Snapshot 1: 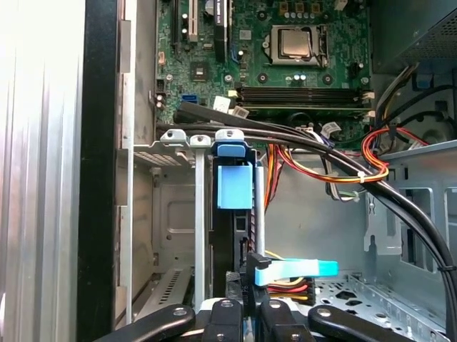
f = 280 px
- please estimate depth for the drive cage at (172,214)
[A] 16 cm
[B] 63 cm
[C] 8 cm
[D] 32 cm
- [D]
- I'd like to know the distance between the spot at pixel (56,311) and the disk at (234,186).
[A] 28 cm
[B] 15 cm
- [A]
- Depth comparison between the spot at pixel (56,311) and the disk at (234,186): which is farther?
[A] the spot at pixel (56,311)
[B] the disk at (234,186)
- [A]
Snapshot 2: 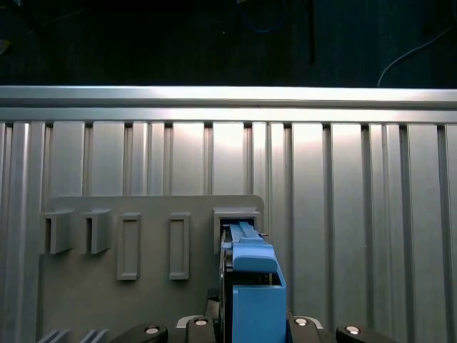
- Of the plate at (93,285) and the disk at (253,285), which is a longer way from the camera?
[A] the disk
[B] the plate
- [B]
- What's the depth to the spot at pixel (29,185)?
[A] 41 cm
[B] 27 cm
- [B]
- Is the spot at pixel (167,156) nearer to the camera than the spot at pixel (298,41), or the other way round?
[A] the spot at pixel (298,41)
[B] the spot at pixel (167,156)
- [B]
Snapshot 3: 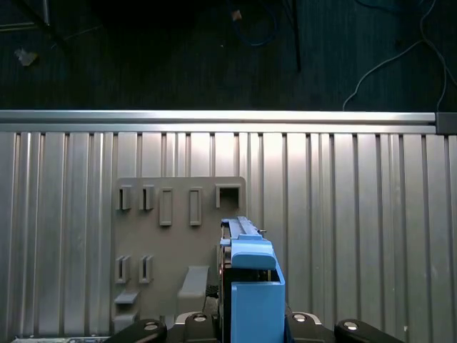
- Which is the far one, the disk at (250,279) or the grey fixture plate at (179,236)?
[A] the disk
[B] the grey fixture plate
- [B]
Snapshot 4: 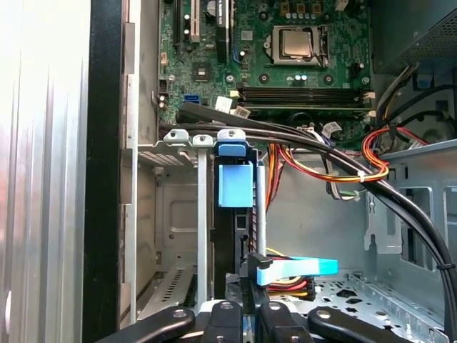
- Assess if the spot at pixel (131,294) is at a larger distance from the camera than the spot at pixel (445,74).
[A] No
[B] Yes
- [A]
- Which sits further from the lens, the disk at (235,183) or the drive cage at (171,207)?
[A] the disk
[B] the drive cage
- [B]
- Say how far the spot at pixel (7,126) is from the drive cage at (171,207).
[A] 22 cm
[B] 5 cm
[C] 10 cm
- [A]
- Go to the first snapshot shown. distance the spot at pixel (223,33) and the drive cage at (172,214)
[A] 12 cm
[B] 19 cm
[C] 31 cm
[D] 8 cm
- [B]
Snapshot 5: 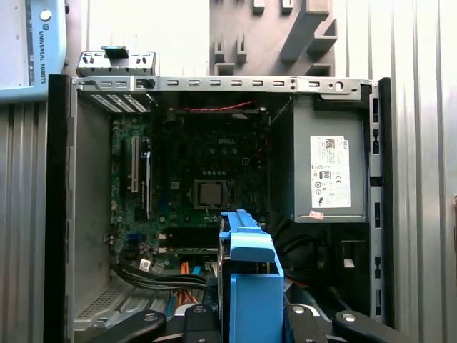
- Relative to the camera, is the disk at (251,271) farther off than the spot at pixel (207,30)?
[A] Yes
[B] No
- [B]
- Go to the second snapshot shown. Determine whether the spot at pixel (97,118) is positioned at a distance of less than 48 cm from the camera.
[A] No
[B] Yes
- [B]
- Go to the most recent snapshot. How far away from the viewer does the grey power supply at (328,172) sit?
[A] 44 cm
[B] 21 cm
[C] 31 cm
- [C]
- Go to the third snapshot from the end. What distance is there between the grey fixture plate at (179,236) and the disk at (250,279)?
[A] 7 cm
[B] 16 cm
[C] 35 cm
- [C]
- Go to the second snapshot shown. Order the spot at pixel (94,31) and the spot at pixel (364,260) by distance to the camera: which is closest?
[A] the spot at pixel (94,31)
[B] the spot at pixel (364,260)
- [B]
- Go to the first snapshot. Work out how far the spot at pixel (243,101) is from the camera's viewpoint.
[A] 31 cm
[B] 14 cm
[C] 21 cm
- [A]
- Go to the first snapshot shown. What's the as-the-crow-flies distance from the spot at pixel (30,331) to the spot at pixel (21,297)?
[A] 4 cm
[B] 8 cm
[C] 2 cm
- [A]
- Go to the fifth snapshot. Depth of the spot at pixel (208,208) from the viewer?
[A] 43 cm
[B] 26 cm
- [A]
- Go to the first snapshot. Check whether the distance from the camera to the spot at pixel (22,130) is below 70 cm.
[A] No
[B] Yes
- [B]
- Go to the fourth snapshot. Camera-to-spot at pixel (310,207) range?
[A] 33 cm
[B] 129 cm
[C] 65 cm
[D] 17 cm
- [A]
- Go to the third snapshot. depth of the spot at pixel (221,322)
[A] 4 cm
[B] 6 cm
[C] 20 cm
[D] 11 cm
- [D]
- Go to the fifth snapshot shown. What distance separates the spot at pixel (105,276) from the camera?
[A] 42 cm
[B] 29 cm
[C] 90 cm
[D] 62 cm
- [A]
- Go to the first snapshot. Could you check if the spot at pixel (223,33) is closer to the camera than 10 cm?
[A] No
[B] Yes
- [A]
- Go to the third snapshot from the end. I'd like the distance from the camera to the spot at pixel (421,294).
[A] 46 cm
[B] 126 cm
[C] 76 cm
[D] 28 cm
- [A]
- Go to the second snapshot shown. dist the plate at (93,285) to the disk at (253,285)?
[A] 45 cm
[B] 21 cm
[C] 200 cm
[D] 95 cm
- [B]
